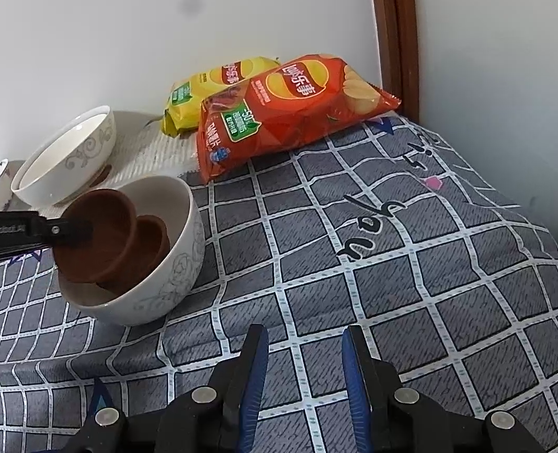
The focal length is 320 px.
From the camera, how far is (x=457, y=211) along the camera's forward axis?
0.202m

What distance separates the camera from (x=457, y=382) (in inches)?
5.46

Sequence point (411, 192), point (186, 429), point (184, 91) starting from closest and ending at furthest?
point (186, 429), point (411, 192), point (184, 91)

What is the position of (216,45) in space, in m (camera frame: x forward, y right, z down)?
(0.449, -0.103, -0.288)

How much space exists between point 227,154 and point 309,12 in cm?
32.7

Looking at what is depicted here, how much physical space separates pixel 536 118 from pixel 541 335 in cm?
24.3

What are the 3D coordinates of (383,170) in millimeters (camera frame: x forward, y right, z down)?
(261, 87, -49)

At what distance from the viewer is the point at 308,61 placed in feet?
1.030

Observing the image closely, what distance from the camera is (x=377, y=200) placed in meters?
0.238

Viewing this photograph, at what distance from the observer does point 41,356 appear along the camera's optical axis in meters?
0.219

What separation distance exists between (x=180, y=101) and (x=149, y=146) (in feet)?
0.282

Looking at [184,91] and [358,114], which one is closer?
[358,114]

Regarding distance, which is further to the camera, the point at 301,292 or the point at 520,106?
the point at 520,106

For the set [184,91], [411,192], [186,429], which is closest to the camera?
[186,429]

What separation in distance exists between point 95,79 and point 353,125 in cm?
42.7

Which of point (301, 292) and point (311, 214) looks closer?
point (301, 292)

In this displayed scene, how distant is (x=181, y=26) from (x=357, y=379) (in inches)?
20.42

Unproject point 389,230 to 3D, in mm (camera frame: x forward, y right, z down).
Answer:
(201, 71, 2)

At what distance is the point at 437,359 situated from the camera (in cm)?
15.3

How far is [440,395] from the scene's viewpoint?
138 mm

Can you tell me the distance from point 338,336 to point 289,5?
479 millimetres

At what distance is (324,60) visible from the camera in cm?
30.7

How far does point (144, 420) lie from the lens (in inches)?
2.63
